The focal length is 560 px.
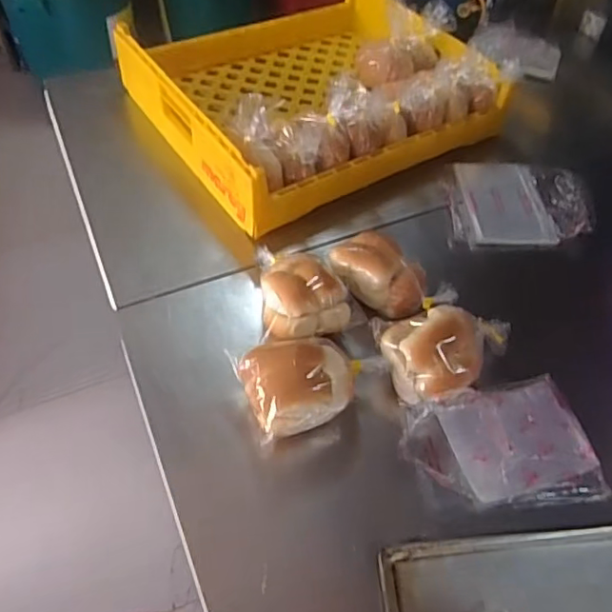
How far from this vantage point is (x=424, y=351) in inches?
25.25

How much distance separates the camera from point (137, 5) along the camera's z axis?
215.8 cm

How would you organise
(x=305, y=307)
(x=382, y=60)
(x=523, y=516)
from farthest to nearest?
(x=382, y=60) > (x=305, y=307) > (x=523, y=516)

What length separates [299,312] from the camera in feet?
2.232

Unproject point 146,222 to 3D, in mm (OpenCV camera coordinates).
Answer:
(-231, -125, 835)

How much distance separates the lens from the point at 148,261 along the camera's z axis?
80.0cm

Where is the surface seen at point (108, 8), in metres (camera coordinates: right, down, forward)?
(-0.657, -1.009, 1.896)

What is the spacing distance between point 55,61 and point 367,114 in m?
1.531

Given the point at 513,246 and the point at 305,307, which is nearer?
the point at 305,307

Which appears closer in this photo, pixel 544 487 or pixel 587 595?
pixel 587 595

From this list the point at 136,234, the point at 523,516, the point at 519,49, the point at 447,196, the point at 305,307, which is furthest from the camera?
the point at 519,49

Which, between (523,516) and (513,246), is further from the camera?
(513,246)

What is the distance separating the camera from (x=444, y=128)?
941 mm

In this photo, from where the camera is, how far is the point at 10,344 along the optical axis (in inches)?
60.44

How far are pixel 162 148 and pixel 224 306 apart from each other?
0.399m

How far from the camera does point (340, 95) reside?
0.834 metres

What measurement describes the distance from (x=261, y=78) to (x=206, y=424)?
751 millimetres

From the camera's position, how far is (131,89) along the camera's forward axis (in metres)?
1.022

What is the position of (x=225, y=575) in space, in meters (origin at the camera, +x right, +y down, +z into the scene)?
(-0.080, 0.275, 0.596)

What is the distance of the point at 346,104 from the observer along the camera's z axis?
0.833 metres

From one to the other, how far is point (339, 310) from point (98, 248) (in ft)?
1.200

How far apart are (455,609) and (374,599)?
0.088 metres

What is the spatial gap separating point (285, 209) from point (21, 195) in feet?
4.480
